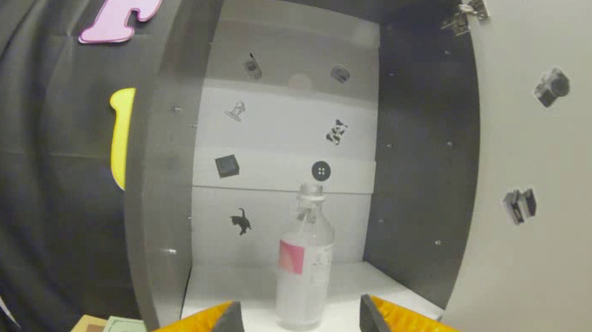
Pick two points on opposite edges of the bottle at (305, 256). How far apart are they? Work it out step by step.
Physical size ≈ 6.1 cm
Opposite edges: (279, 254), (332, 259)
Size in the image = √((332 − 279)² + (259 − 254)²) = 53 px
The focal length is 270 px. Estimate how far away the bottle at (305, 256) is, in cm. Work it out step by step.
Distance = focal length × physical size / size in the image = 270 × 6.1 / 53 = 31.1 cm
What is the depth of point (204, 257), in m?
0.445
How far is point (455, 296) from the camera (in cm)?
28.1
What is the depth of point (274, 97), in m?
0.476
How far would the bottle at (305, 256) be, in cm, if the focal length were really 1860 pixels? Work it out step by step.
Distance = focal length × physical size / size in the image = 1860 × 6.1 / 53 = 214.1 cm
